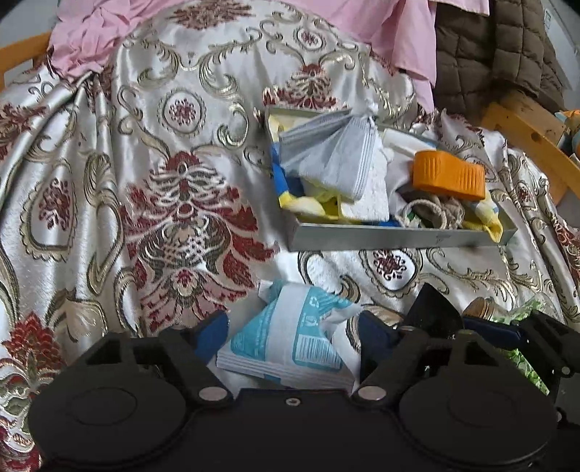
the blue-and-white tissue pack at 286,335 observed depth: 12.9 cm
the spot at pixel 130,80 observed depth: 25.8 cm
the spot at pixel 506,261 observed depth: 29.1 cm
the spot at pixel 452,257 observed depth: 27.7 cm
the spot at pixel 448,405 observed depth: 4.9 cm
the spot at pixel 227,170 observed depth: 25.7 cm
